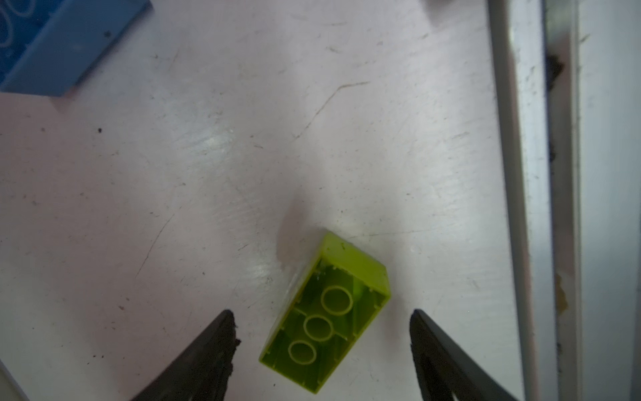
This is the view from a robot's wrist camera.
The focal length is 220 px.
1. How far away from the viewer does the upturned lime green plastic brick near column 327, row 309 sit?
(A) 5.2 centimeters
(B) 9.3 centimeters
(B)
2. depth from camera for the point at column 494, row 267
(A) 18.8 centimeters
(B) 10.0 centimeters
(B)
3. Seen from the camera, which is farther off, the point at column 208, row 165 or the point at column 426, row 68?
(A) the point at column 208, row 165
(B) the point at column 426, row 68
(A)
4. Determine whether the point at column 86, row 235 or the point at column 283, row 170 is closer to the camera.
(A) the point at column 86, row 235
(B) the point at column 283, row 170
(B)
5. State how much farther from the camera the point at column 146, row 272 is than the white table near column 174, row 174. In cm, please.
2.1 centimeters.
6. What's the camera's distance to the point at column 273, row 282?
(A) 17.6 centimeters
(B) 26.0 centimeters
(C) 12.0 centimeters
(C)
